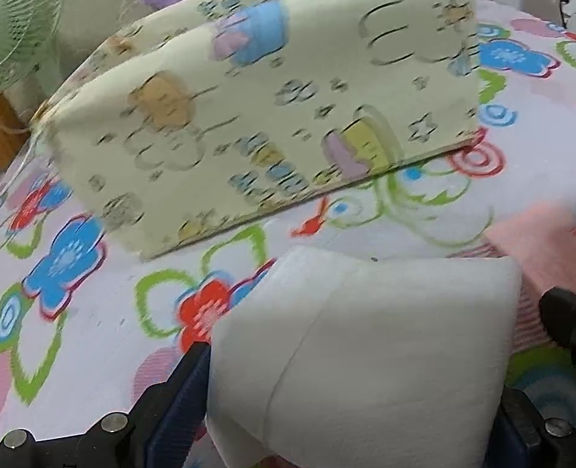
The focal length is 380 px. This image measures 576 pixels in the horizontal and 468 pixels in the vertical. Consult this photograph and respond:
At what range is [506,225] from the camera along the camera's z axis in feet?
0.464

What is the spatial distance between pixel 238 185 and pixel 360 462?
0.412ft

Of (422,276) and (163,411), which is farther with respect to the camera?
(422,276)

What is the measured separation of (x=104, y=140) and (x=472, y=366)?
0.484 ft

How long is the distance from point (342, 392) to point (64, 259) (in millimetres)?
225

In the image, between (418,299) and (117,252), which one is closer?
(418,299)

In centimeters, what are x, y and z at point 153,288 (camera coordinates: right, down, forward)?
(-6.9, 2.7, 18.1)

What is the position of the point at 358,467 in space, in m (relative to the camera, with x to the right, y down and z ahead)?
(0.015, 0.053, 0.072)

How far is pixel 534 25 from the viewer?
28.0 centimetres

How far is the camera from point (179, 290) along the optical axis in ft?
0.574

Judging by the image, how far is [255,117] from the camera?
14.4cm

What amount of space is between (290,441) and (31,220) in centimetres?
32.5

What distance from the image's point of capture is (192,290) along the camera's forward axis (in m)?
0.173

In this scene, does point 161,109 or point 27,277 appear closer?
point 161,109

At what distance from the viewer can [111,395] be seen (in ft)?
0.480

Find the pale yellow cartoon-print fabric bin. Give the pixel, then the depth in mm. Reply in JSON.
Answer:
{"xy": [268, 109], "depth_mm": 142}

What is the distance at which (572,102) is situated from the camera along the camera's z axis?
0.184 metres

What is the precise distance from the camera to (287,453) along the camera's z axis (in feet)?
0.270
